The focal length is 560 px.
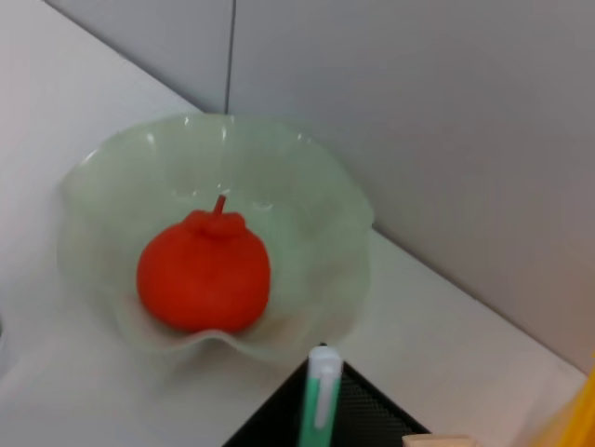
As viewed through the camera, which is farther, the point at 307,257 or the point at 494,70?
the point at 307,257

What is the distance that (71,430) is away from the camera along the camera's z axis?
0.324 metres

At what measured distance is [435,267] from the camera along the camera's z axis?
45.8cm

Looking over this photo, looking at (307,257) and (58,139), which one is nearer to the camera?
(307,257)

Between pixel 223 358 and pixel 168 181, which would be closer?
pixel 223 358

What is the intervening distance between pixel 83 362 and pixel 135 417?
50 mm

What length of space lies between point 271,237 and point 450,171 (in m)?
0.144

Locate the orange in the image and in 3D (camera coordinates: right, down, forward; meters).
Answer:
[204, 275], at (-0.061, 0.031, 0.346)

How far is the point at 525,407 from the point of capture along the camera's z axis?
0.385m

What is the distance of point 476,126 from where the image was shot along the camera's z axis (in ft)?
1.216

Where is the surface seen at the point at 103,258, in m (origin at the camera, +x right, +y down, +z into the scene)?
(-0.137, 0.023, 0.388)

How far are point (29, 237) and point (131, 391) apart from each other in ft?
0.482

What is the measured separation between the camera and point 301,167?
1.477ft

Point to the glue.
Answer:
[321, 391]

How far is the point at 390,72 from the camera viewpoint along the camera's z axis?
39.0 cm

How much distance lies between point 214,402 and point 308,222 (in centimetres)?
15.6

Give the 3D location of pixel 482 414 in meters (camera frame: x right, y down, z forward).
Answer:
(0.118, 0.125, 0.375)

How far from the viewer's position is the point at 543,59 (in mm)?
321

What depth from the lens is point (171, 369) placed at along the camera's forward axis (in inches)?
14.16

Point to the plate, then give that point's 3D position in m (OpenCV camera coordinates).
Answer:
(307, 186), at (0.003, -0.030, 0.446)
